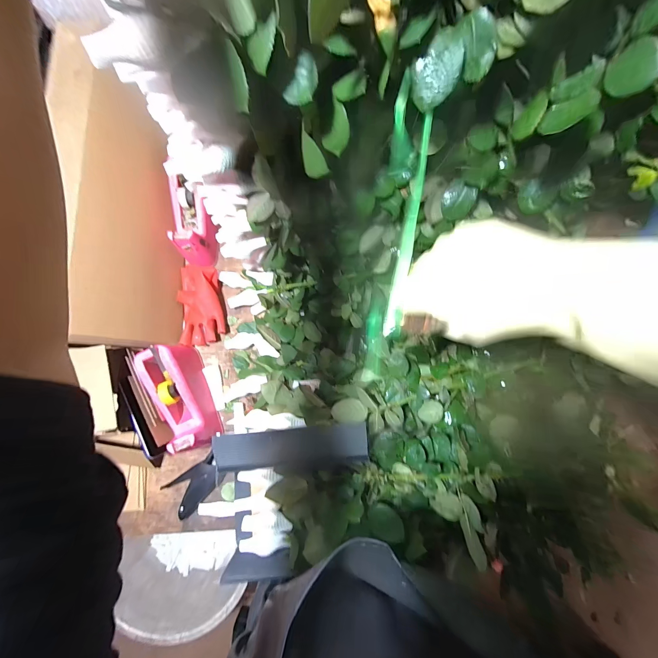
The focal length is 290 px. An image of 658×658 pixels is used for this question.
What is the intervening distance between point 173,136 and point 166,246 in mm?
288

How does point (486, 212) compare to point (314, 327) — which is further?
point (314, 327)

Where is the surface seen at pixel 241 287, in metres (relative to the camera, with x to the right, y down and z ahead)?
(-0.190, -0.089, 0.622)

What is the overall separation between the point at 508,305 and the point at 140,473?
0.684m

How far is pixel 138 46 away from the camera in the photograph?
20.8cm

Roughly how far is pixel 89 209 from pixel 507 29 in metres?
0.570

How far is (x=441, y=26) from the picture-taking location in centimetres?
24.1

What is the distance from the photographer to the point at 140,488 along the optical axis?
56.5 cm

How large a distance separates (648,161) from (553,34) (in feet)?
0.843

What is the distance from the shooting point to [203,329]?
58.9 centimetres

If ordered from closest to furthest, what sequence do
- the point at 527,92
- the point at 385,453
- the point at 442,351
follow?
the point at 527,92, the point at 385,453, the point at 442,351

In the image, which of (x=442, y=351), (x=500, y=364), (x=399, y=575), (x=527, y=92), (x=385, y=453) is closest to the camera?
(x=399, y=575)

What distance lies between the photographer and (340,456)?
40.0 cm

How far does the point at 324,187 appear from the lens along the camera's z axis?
40.6 centimetres

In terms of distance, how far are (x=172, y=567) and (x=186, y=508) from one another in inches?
35.27

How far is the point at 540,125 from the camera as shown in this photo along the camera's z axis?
0.278 m

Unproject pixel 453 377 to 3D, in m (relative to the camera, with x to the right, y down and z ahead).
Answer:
(0.218, 0.086, 0.506)

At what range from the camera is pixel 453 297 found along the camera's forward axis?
26.3cm

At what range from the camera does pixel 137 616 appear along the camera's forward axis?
1036 millimetres

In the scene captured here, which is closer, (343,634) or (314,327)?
(343,634)

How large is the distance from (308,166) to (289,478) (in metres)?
0.390

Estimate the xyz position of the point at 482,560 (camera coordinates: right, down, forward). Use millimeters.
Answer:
(205, 308, 383)

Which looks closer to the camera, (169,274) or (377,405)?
(377,405)
